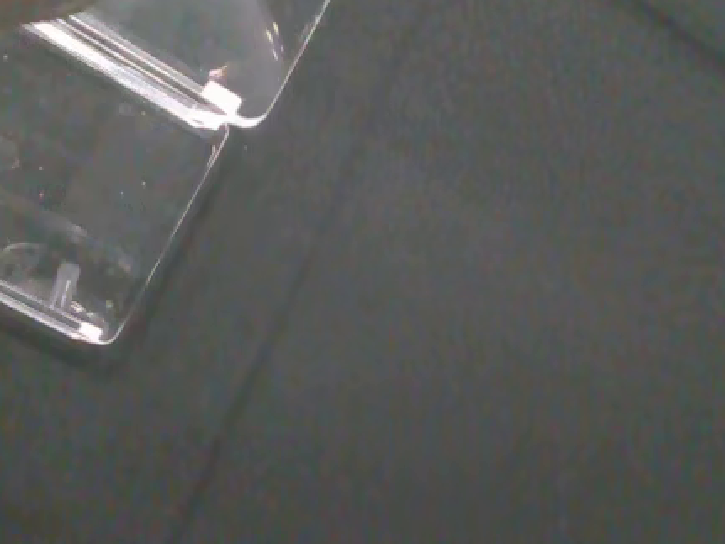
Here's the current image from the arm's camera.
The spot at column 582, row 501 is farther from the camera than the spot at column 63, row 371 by 2.4 inches.
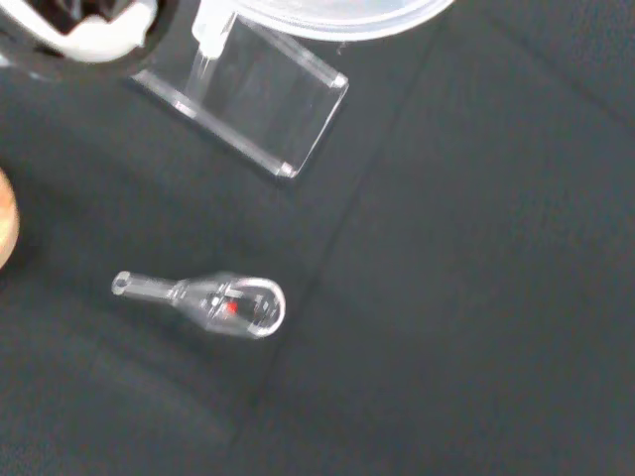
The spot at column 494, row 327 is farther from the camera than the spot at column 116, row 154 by 3.2 inches.
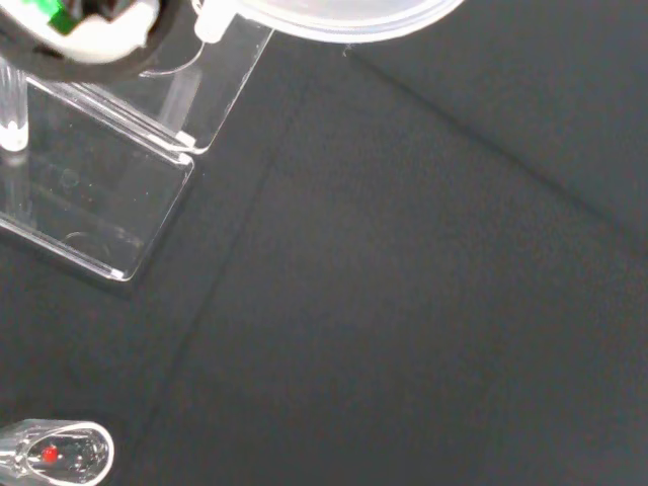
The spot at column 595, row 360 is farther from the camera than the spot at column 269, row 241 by 4.0 inches.
